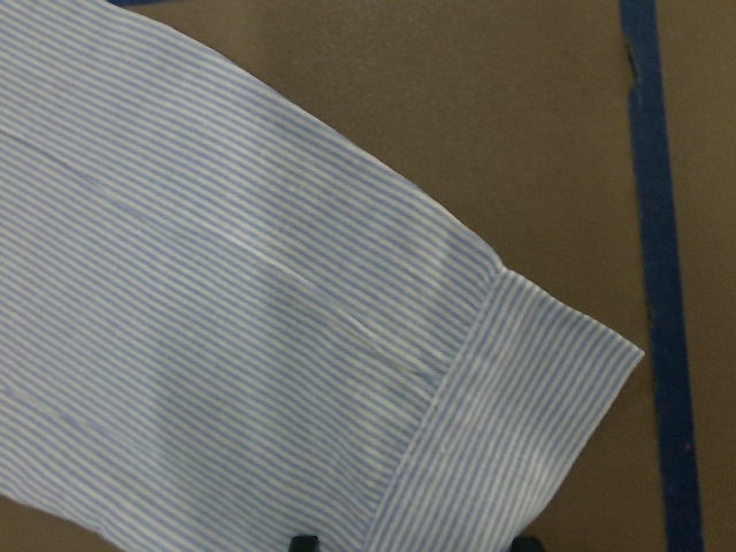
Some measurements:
depth from camera for the surface at (546, 173)
Measure in metres.

Around 0.151 m

I want to know how far the surface at (643, 323) is from the surface at (6, 358). Measure in metres.

Around 0.188 m

How far off is the surface at (200, 404) from whoever took this picture, in metres?

Around 0.157 m

How far from the camera would you say the surface at (270, 383) is, in metres?

Around 0.156 m

